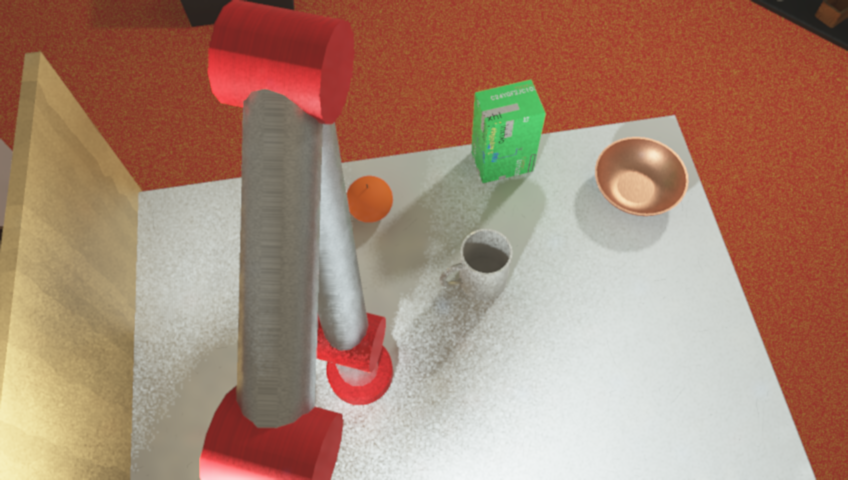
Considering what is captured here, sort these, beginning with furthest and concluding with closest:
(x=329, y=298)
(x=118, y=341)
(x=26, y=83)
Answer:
(x=118, y=341), (x=26, y=83), (x=329, y=298)

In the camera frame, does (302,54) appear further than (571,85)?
No

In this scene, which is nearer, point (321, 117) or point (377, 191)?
point (321, 117)

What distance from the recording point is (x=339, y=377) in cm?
105.1

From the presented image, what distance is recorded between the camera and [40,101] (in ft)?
3.024

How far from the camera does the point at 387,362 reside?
41.70 inches

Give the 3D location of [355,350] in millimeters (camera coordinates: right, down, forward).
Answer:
(-86, 138, 901)

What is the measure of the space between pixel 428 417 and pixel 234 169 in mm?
1368

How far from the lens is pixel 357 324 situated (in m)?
0.857

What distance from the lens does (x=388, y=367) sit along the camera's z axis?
105.6 centimetres

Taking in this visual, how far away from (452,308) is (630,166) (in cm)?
40.2

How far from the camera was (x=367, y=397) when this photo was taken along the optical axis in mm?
1038

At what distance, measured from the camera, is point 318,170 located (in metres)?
0.517

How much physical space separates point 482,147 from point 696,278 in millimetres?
399

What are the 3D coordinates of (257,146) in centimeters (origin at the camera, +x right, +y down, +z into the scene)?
(-11.5, -6.5, 49.7)

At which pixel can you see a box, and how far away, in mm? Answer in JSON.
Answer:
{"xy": [506, 130], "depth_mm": 1109}

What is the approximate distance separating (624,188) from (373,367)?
0.554 m

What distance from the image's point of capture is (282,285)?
499 mm
